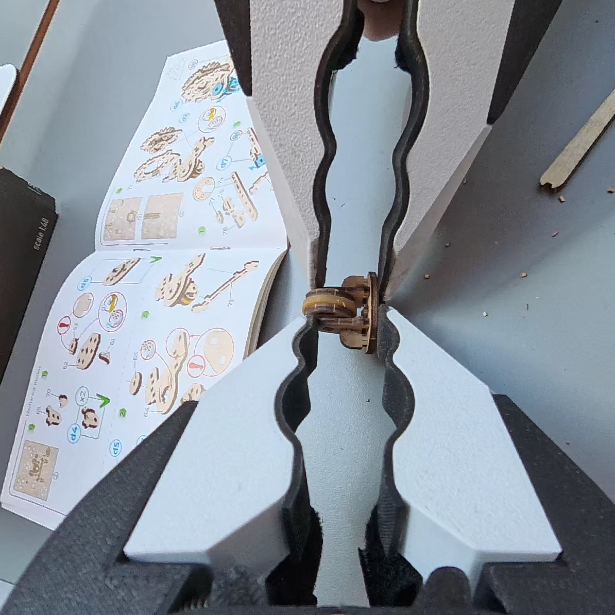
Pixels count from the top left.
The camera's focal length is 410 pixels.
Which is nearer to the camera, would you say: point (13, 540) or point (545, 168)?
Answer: point (545, 168)
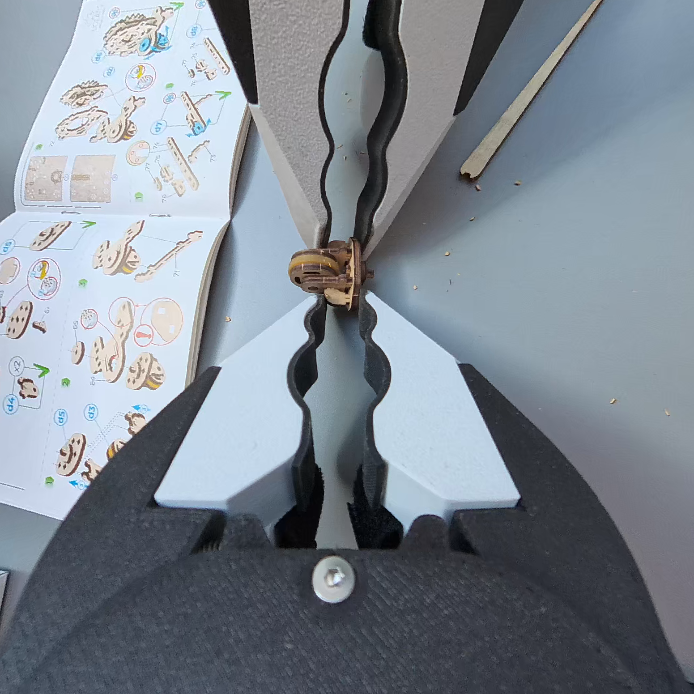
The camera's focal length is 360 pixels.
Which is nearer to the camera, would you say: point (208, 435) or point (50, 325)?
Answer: point (208, 435)
